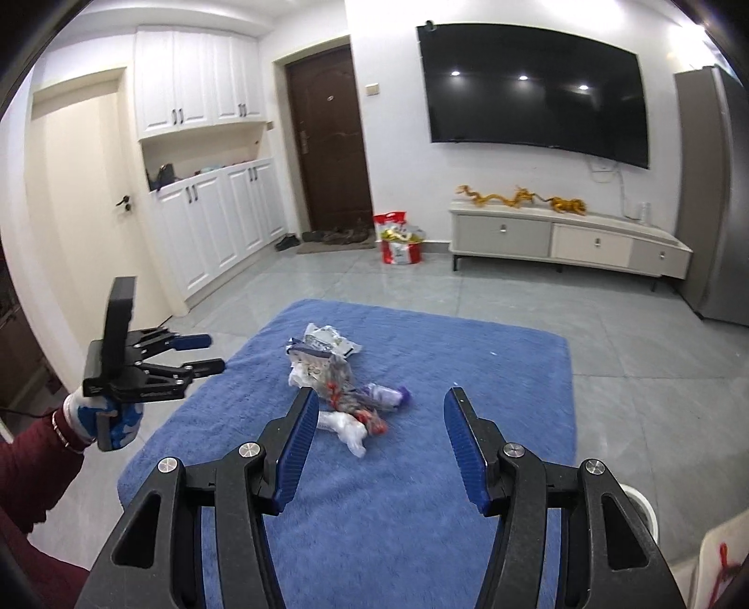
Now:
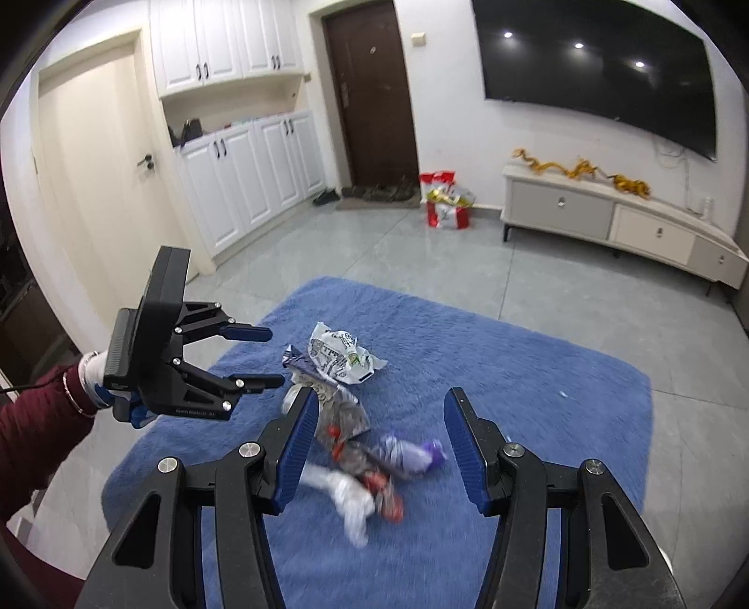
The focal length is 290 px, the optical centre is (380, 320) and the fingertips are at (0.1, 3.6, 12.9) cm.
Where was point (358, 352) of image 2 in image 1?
[341, 338]
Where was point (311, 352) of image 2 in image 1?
[305, 343]
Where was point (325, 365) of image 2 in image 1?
[317, 351]
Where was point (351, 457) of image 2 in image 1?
[345, 400]
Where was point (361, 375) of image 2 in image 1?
[345, 351]
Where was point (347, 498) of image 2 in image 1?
[346, 424]
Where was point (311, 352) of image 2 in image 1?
[305, 342]
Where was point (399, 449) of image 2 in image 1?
[378, 390]
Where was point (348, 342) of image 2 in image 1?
[333, 332]
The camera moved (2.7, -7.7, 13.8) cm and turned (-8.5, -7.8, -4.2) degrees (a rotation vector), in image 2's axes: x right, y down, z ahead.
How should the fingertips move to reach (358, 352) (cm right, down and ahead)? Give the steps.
In image 1: (341, 338)
Lens distortion: small
Without the rotation = (341, 338) rotated by (8.5, 7.8, 4.2) degrees = (381, 293)
Disparity in y = 293 − 352 = -59 px
Pixels from centre = 293 − 320 = -27 px
Depth = (focal length × move down − pixels from centre × move ahead) ÷ disparity = (290 × (-7.7) − (-27) × 13.8) ÷ (-59) = (-2233 − (-372.6)) ÷ (-59) = -1860.4 ÷ (-59) = 31.5 cm
Right of the camera = (x − centre x) × depth ÷ focal length = (358 − 380) × 31.5 ÷ 290 = -2.4 cm
Down from the camera = (y − centre y) × depth ÷ focal length = (352 − 320) × 31.5 ÷ 290 = 3.5 cm
Offset = (right, down, depth) − fingertips = (-2.4, 3.5, 31.5) − (0.1, 3.6, 12.9) = (-2.5, -0.1, 18.6) cm
Would closing now pinch that exact spot? no
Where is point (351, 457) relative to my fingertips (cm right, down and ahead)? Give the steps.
In image 1: (345, 400)
Lens distortion: too large to triangulate
Depth ≈ 23.9 cm
Right of the camera ≈ -2.6 cm
Down from the camera ≈ 12.4 cm
Offset = (right, down, depth) − fingertips = (-2.6, 12.4, 23.9) − (0.1, 3.6, 12.9) = (-2.7, 8.8, 11.0) cm
Would closing now pinch that exact spot? no
